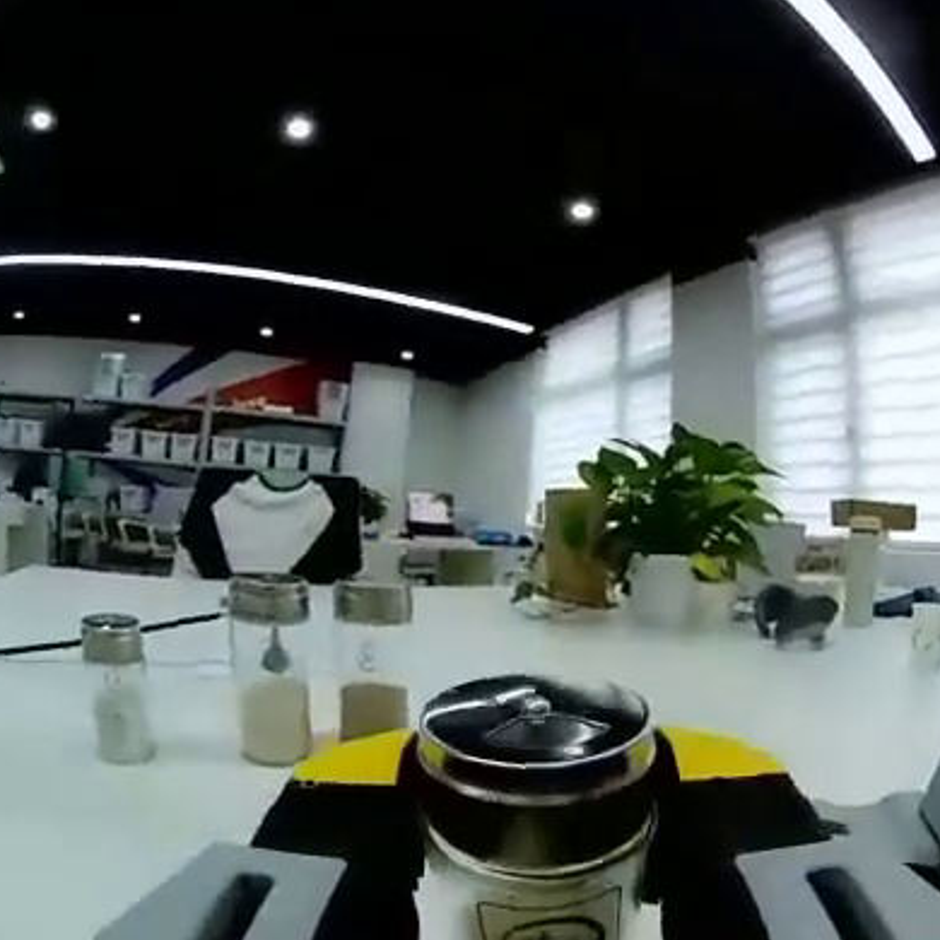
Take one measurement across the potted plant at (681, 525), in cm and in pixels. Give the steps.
Actual size ≈ 32.2 cm
Endpoints: (599, 543), (774, 505)
Size in the image = √((774 - 599)² + (543 - 505)²) = 179 px
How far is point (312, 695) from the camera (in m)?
0.404
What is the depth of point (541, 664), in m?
0.591
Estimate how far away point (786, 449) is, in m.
2.375
